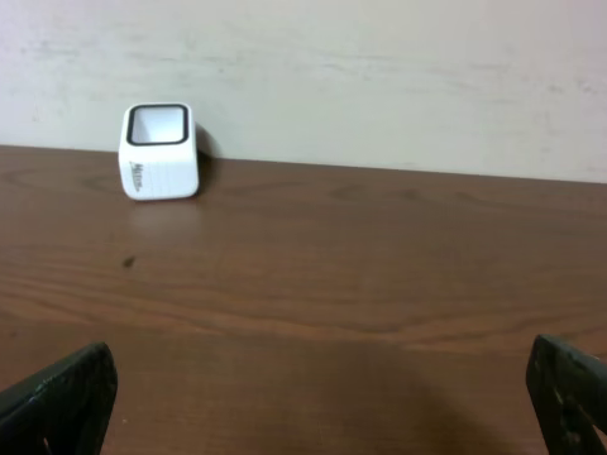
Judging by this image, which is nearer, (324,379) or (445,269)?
(324,379)

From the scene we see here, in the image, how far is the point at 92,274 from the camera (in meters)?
0.379

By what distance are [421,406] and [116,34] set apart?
0.566 m

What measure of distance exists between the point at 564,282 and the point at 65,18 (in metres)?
0.671

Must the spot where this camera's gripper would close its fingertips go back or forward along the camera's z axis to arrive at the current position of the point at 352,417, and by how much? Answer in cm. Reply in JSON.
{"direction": "forward", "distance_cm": 16.7}

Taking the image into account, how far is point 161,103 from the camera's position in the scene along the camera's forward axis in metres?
0.586

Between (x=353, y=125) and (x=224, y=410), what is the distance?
1.408ft

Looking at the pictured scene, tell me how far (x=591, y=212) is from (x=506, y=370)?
332 mm

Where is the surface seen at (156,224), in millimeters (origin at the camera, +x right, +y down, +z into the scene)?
(-163, -3, 458)

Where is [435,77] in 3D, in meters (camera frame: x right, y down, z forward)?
(0.176, -0.200, 0.540)

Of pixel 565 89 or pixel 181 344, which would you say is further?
pixel 565 89

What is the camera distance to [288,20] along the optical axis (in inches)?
20.43

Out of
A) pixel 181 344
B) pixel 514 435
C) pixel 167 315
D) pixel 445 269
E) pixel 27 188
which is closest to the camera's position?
pixel 514 435

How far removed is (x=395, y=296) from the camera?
364mm

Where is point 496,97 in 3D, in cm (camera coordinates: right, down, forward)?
(26.2, -17.6, 54.8)

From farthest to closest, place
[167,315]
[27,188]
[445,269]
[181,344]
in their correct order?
[27,188] > [445,269] > [167,315] > [181,344]

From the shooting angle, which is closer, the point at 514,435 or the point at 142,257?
the point at 514,435

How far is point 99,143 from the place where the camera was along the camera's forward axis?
2.057 ft

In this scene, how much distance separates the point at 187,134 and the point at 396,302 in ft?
1.047

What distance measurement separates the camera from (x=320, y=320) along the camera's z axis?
0.337 m

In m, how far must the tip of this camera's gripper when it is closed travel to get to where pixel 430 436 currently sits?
0.200

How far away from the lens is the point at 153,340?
0.314m

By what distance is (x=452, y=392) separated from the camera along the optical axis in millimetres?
280

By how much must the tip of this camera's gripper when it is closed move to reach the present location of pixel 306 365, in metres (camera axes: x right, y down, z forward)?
(0.000, 0.066, 0.202)

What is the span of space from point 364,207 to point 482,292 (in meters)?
0.181

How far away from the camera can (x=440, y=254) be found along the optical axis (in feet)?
1.389

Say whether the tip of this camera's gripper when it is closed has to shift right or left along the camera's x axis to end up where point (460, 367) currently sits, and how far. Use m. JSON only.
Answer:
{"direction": "right", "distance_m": 0.114}
